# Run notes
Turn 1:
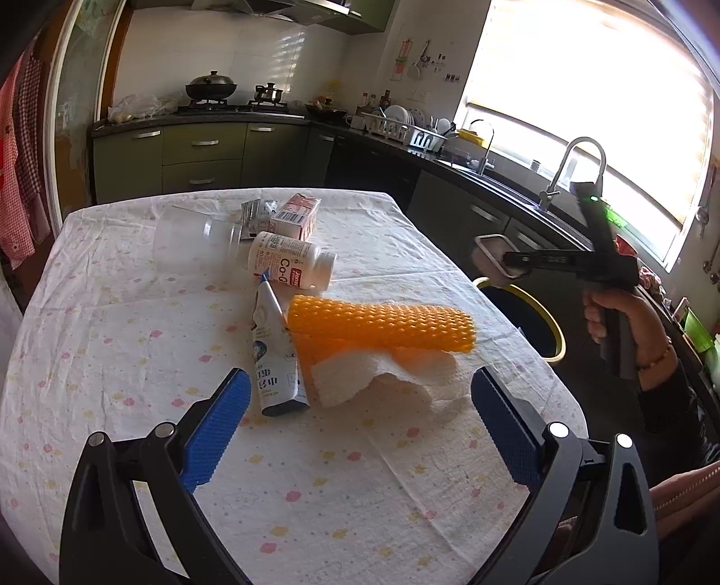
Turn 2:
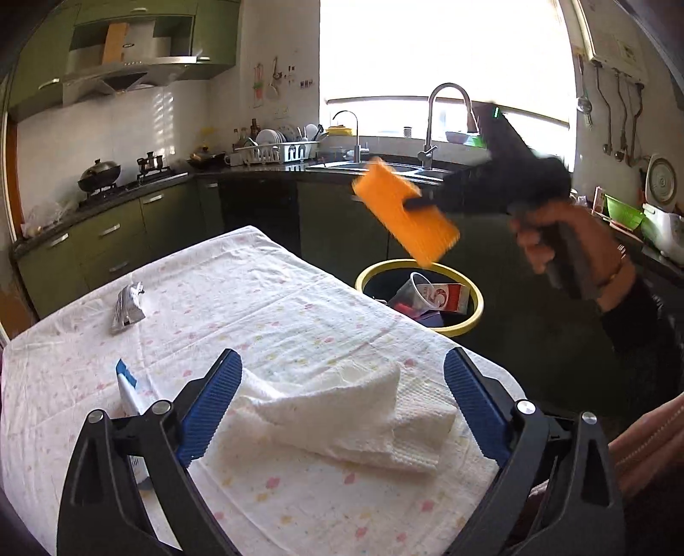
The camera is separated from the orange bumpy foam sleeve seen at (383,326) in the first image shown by eight inches.
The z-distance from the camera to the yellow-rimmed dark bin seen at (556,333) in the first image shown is eighteen inches.
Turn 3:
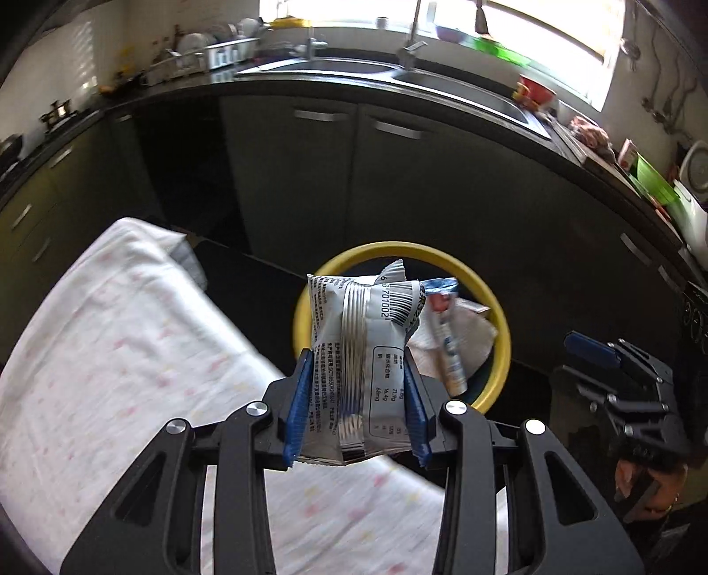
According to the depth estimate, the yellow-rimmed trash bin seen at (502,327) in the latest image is eleven inches from the camera.
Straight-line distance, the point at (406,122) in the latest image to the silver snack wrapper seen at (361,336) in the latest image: twenty inches.
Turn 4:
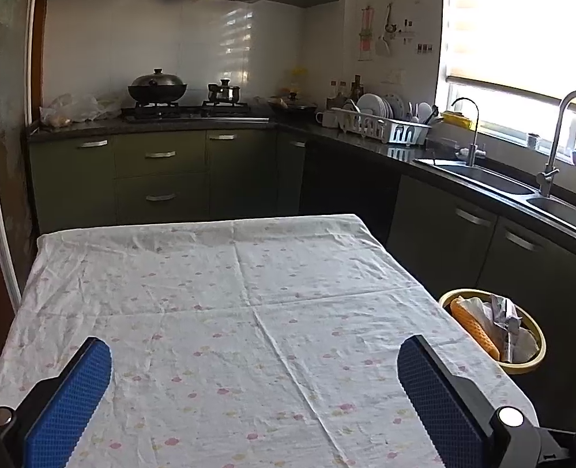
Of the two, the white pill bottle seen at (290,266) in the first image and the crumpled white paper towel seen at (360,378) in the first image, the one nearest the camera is the crumpled white paper towel.
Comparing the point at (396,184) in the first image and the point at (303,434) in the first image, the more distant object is the point at (396,184) in the first image.
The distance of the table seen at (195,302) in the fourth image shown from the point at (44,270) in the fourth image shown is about ten inches.
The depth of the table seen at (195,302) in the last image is eighteen inches.
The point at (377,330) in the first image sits eight inches from the camera.
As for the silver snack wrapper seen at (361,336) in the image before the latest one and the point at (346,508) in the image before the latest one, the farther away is the point at (346,508) in the image before the latest one.
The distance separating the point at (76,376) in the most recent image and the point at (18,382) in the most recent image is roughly twelve inches.
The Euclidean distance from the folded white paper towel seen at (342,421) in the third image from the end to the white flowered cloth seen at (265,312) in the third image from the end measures seven inches.
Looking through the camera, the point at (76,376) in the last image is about three inches away.
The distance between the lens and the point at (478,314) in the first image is thirteen inches.
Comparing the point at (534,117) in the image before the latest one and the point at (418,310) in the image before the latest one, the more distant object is the point at (534,117) in the image before the latest one.
